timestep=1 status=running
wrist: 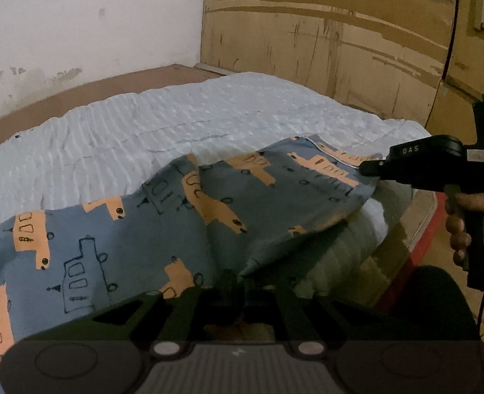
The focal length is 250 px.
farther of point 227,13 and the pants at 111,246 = point 227,13
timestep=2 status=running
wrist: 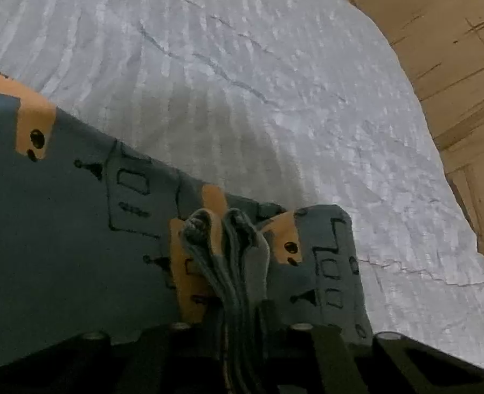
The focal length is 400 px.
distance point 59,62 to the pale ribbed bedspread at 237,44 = 18 cm
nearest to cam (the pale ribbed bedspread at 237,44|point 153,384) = point 153,384
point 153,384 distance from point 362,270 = 24 cm
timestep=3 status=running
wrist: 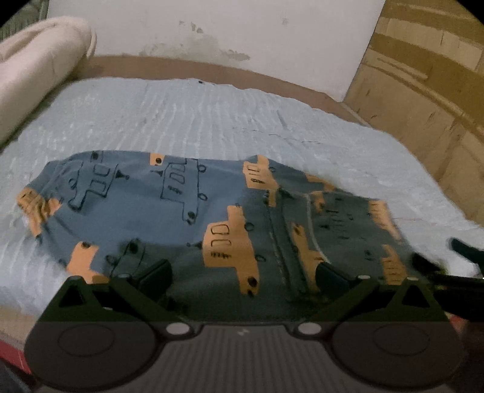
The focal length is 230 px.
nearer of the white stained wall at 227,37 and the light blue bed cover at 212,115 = the light blue bed cover
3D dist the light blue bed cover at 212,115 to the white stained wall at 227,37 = 106 cm
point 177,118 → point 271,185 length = 24 cm
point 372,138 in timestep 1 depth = 44 cm
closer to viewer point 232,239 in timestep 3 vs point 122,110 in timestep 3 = point 232,239 in timestep 3
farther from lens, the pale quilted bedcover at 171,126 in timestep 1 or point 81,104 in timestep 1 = point 81,104 in timestep 1
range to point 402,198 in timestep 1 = 29 cm
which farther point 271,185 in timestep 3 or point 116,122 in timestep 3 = point 116,122 in timestep 3
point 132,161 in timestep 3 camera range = 22 cm
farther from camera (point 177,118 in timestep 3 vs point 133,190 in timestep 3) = point 177,118 in timestep 3
